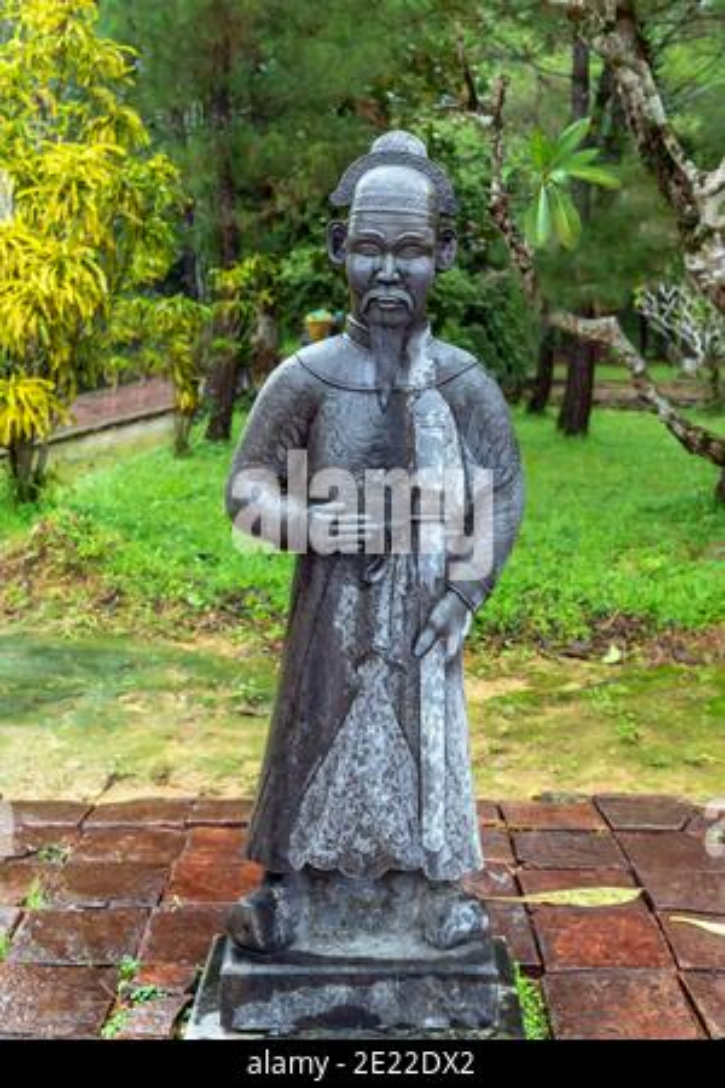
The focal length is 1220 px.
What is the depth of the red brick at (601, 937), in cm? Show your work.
Opposite edges: (536, 938), (661, 936)
Real span ≈ 33.6 cm
Span in the image = √((661 - 536)² + (938 - 936)²) = 125 px
Depth = focal length × real span / span in the image = 1220 × 33.6 / 125 = 327.9 cm
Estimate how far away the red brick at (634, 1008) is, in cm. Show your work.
Opposite edges: (547, 1005), (688, 1005)
Real span ≈ 34.0 cm
Span in the image = 688 - 547 = 141 px
Depth = focal length × real span / span in the image = 1220 × 34.0 / 141 = 294.2 cm
